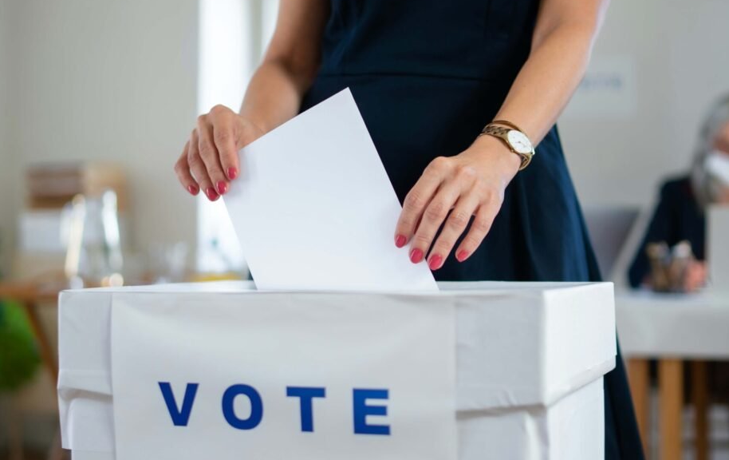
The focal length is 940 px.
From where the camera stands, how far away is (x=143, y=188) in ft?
15.2

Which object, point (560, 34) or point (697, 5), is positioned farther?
point (697, 5)

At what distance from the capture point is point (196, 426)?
63cm

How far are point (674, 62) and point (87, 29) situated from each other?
2.89 meters

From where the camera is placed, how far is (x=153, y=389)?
0.65 metres

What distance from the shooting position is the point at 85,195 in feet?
13.9

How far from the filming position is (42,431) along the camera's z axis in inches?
190

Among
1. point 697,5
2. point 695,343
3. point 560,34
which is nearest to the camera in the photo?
point 560,34

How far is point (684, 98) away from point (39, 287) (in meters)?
3.06

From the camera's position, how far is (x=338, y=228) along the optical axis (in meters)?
0.69

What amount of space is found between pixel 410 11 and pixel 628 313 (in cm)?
166

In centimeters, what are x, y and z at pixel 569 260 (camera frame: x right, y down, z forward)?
(20, 3, 91)

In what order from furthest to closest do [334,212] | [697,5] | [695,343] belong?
[697,5]
[695,343]
[334,212]

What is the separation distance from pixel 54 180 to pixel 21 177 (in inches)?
22.2

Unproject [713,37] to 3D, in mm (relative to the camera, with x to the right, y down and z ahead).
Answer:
(1666, -916, 4480)

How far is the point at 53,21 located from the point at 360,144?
4480mm

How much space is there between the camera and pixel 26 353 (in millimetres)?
4255

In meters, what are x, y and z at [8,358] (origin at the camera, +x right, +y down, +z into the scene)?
(-1.58, 0.57, 4.17)

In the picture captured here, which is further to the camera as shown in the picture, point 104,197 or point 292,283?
point 104,197

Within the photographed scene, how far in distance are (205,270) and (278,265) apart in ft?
11.2

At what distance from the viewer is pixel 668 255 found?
2.97m

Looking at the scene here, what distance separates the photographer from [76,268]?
9.99 ft

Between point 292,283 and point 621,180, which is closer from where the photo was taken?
point 292,283
